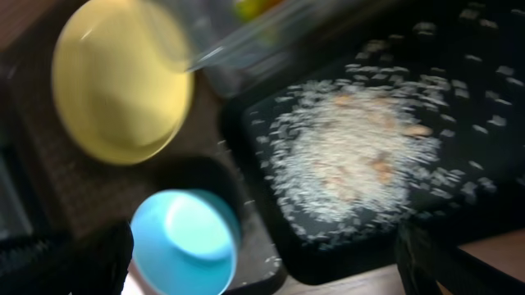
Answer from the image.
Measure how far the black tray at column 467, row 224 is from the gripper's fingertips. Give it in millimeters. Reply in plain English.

210 millimeters away.

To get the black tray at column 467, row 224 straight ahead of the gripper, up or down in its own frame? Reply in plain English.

It's down.

